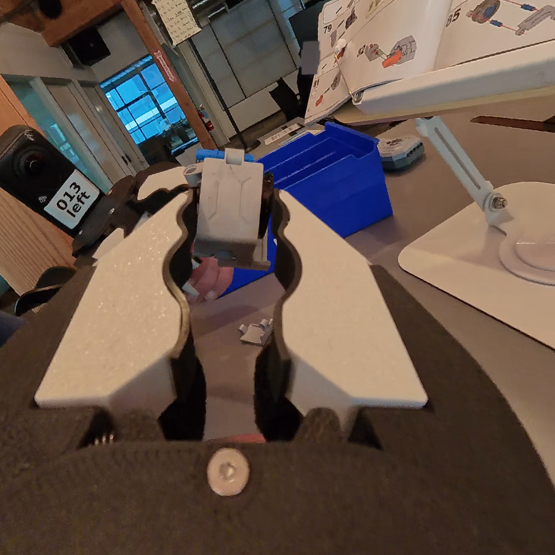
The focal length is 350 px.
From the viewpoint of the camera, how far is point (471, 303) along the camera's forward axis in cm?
31.1

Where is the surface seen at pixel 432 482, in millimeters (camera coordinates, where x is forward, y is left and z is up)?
(57, -20, -27)

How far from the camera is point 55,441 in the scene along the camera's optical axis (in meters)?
0.06

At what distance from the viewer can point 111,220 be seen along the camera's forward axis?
0.785ft

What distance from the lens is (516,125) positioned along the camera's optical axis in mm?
511

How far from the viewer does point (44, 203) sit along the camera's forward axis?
23.4 cm

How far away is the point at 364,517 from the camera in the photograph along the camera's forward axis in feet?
0.17

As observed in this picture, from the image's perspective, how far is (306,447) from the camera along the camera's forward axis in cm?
5.8

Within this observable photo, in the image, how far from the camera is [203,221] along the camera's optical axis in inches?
5.27

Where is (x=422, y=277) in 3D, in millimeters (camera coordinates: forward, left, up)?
(356, -132, 5)

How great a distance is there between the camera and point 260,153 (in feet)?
7.68

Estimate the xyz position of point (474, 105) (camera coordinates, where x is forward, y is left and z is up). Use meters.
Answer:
(0.230, -0.123, 0.112)
